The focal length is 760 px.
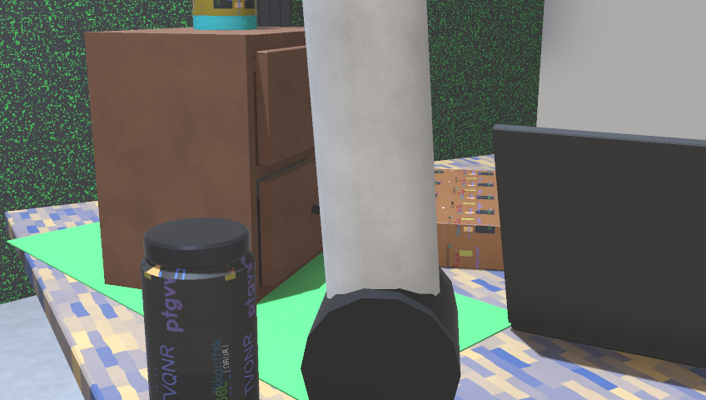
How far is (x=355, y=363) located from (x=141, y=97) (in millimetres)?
445

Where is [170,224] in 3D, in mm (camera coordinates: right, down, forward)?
(-122, 16, 509)

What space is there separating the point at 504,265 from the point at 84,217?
0.64m

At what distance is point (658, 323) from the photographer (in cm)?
61.3

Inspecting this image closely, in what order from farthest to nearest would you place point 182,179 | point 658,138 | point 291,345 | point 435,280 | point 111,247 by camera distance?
point 111,247 → point 182,179 → point 291,345 → point 658,138 → point 435,280

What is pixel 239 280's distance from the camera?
48.1cm

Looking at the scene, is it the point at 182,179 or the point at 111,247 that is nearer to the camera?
the point at 182,179

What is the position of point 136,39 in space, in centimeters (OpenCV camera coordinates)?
(-20.2, -15.0, 71.5)

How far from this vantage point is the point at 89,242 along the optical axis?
36.86 inches

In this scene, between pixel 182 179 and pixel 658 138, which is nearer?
pixel 658 138

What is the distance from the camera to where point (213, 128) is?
709 millimetres

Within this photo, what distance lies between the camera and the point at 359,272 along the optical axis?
37.7 centimetres

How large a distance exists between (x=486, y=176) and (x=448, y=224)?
0.25 meters

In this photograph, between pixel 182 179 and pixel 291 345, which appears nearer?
pixel 291 345

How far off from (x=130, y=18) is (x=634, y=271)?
3028mm

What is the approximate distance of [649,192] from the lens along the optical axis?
0.55 meters

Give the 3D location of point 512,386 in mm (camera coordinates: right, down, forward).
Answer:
(123, 143, 588)

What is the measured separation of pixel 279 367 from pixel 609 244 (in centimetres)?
27.8

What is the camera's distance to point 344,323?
0.37 m

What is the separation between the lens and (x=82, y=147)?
10.548 ft

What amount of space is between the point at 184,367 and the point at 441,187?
0.58 metres

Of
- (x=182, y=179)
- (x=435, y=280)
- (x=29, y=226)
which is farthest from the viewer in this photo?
(x=29, y=226)

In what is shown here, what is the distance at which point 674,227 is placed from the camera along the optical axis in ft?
1.82
